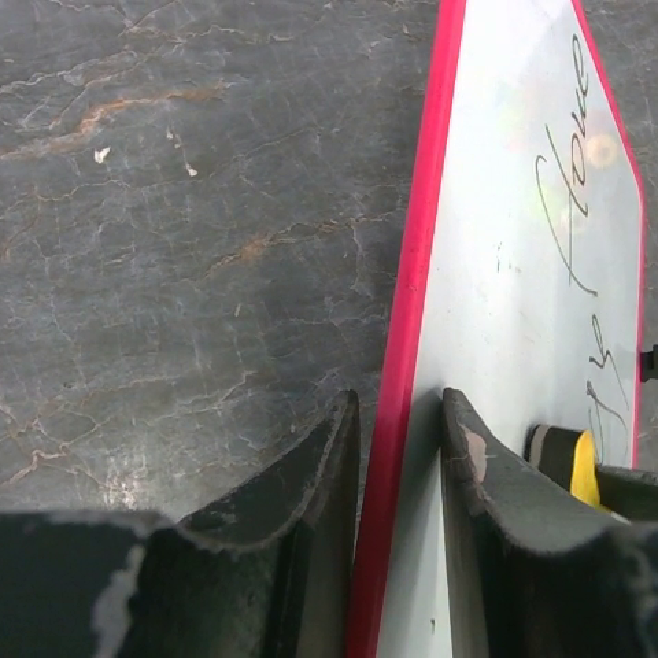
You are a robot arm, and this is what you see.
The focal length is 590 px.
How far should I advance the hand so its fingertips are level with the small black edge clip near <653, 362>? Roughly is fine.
14 cm
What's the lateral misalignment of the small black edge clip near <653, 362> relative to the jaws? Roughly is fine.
16 cm right
